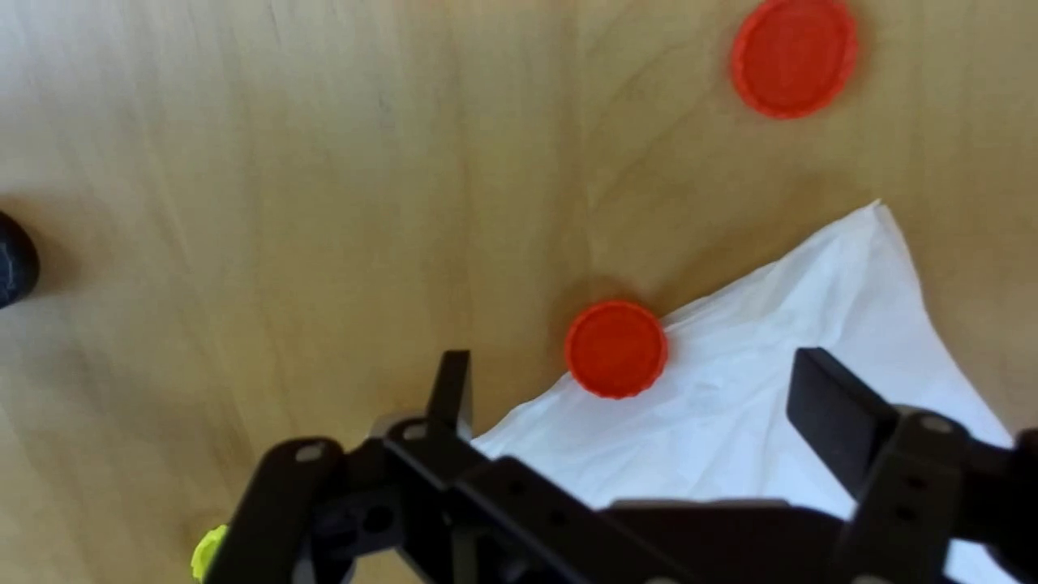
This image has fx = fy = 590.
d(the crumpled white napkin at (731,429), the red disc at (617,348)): 6 cm.
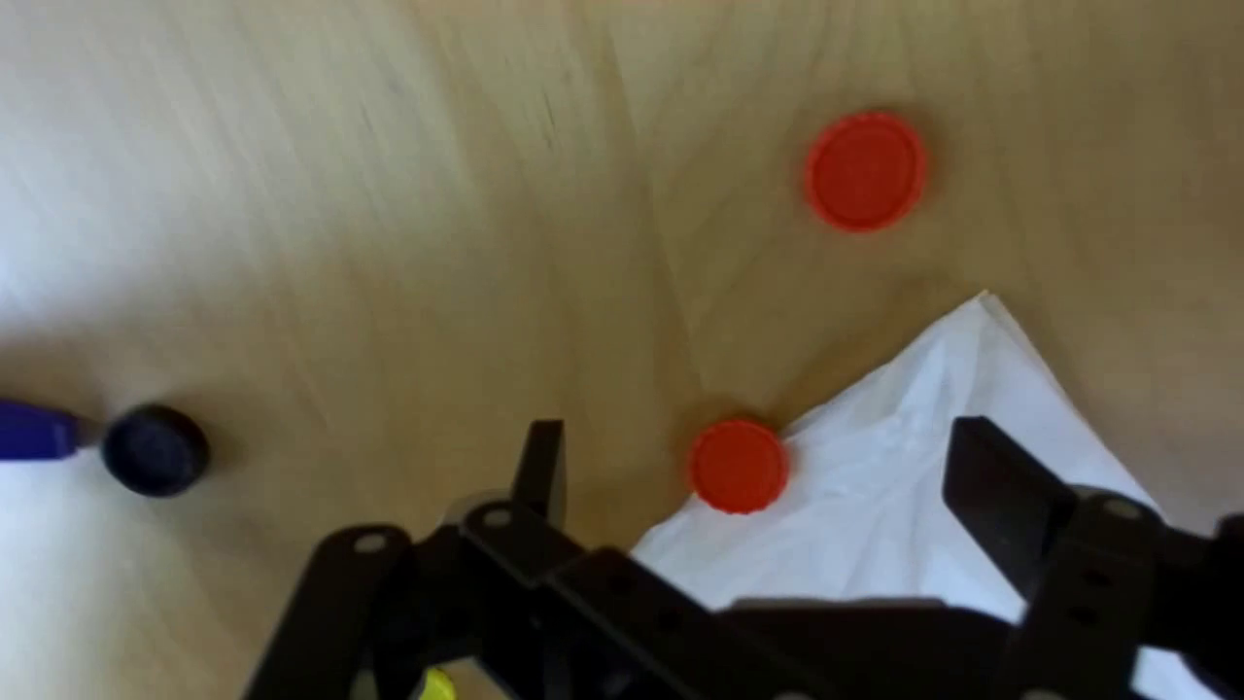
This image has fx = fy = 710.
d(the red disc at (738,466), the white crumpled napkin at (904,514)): 6 cm.
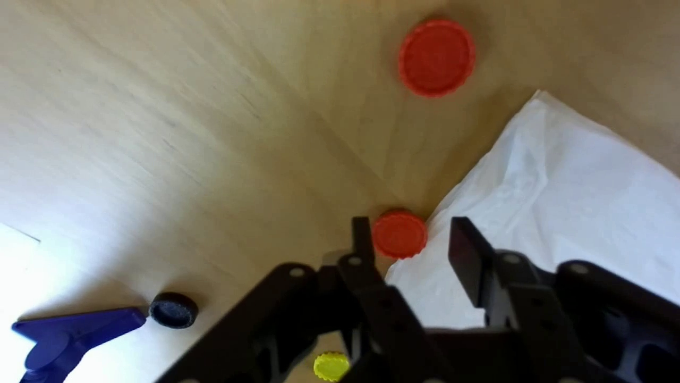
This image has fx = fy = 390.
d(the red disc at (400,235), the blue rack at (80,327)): 23 cm.
